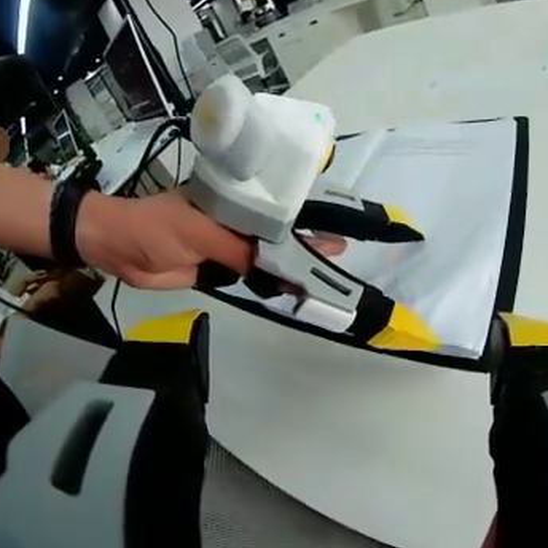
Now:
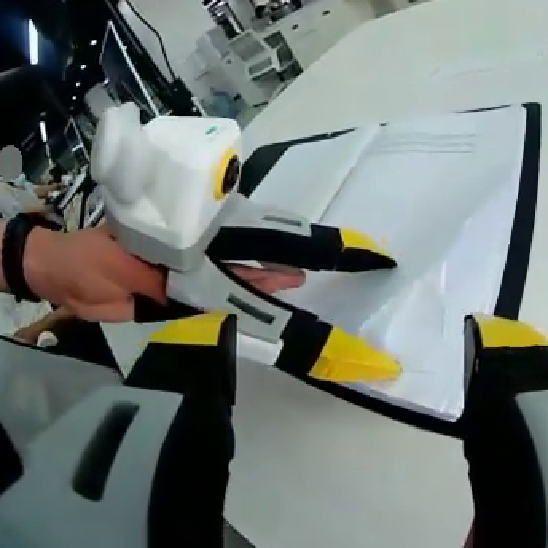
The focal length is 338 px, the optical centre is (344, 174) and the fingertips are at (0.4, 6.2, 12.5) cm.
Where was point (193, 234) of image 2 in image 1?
[297, 208]
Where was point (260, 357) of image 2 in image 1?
[332, 325]
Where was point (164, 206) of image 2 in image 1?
[275, 180]
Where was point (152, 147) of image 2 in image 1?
[272, 124]
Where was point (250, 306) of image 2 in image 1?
[330, 278]
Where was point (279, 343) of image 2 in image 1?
[354, 312]
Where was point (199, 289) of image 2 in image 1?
[287, 259]
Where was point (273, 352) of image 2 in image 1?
[346, 321]
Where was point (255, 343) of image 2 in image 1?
[331, 311]
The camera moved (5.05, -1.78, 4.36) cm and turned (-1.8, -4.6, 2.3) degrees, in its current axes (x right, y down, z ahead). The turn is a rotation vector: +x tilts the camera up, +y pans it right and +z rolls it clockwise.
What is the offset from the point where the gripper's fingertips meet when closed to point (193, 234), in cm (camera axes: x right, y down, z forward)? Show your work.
In image 1: (297, 208)
Lens distortion: too large to triangulate
Depth by eye ≈ 14.5 cm
Right of the camera ≈ -7.0 cm
Down from the camera ≈ 2.8 cm
From the fingertips = (right, down, depth) - fingertips = (-7.0, 2.8, 14.5) - (0.4, 6.2, 12.5) = (-7.4, -3.4, 2.0) cm
Between the fingers? no
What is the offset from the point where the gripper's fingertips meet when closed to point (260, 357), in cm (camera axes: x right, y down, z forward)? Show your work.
In image 1: (332, 325)
Lens distortion: too large to triangulate
Depth by eye ≈ 14.4 cm
Right of the camera ≈ -4.1 cm
Down from the camera ≈ 9.0 cm
From the fingertips = (right, down, depth) - fingertips = (-4.1, 9.0, 14.4) - (0.4, 6.2, 12.5) = (-4.5, 2.8, 1.9) cm
Between the fingers? no
